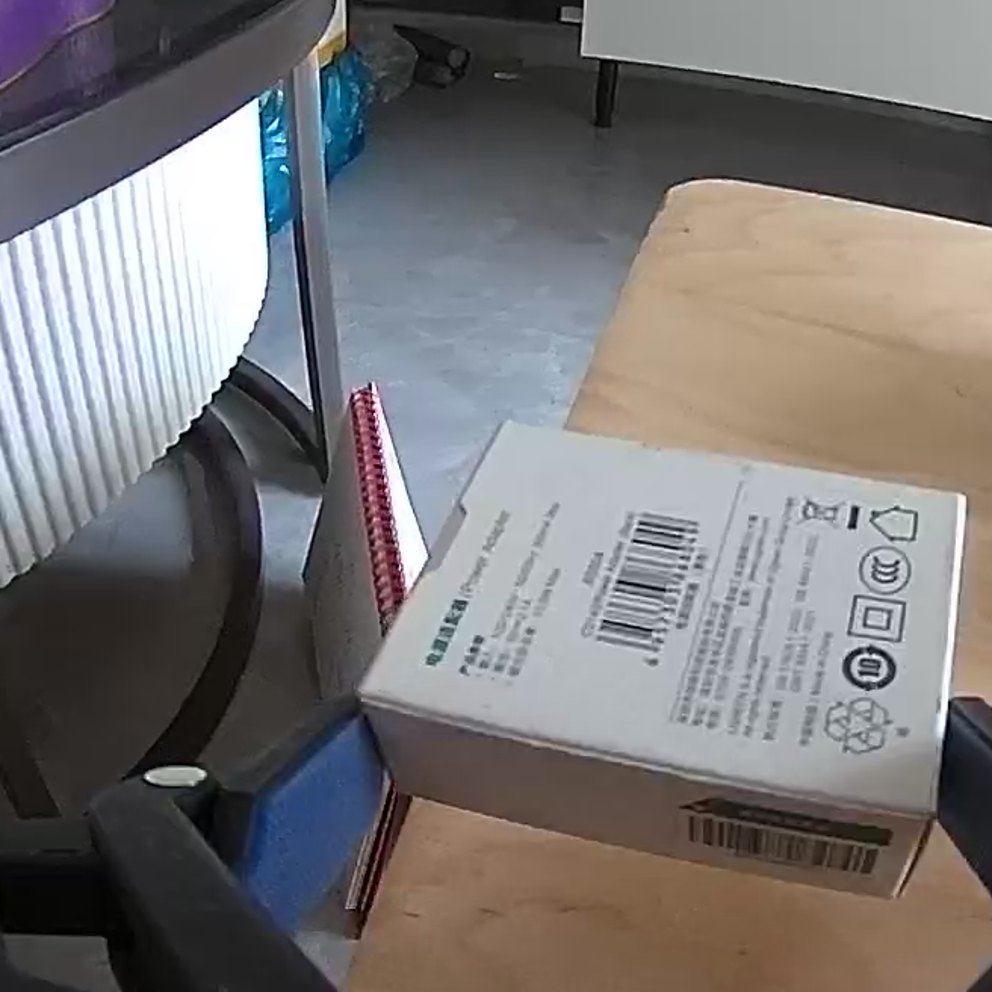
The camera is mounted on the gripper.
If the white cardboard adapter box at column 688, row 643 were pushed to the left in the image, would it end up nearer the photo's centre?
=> yes
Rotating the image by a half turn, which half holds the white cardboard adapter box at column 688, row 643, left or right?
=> left
